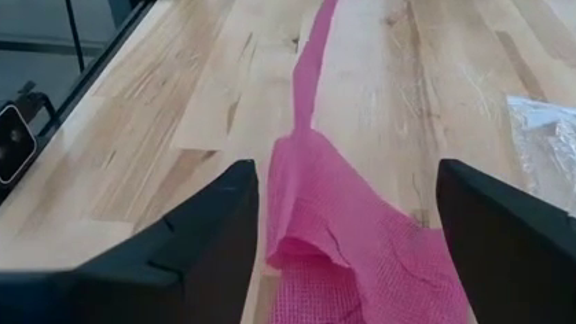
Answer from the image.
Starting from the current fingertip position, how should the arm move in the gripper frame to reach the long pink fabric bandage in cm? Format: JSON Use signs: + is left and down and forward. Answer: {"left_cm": -2.5, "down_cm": 13.3, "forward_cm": 9.8}
